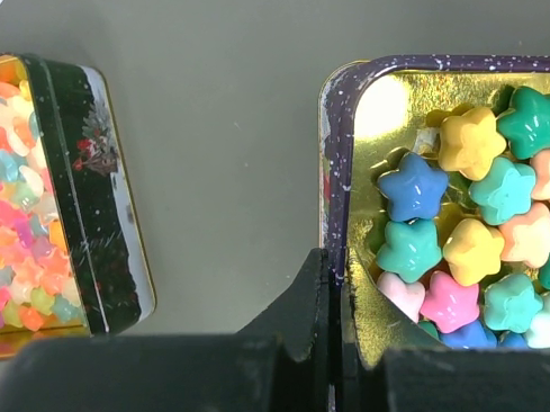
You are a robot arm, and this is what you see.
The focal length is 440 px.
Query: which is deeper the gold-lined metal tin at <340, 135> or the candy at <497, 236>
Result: candy
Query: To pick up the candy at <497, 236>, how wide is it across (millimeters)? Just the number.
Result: 21
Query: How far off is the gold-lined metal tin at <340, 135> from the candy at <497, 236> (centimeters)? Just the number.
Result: 8.0
